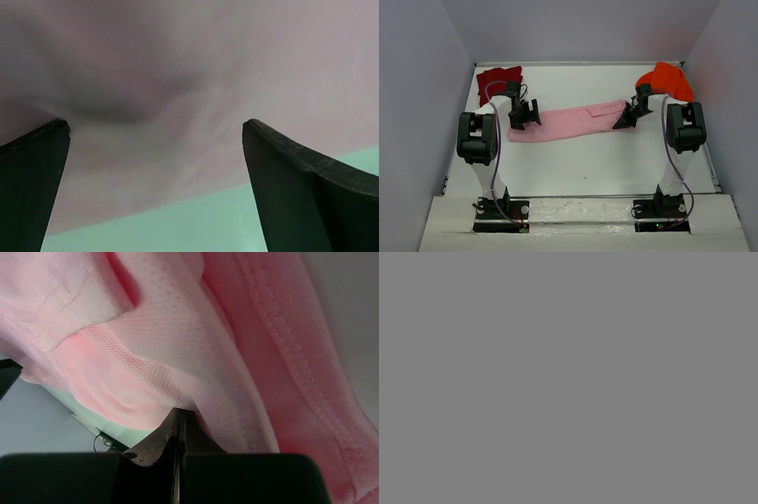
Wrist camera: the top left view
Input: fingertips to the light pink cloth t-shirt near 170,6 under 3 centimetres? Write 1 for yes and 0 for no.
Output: 0
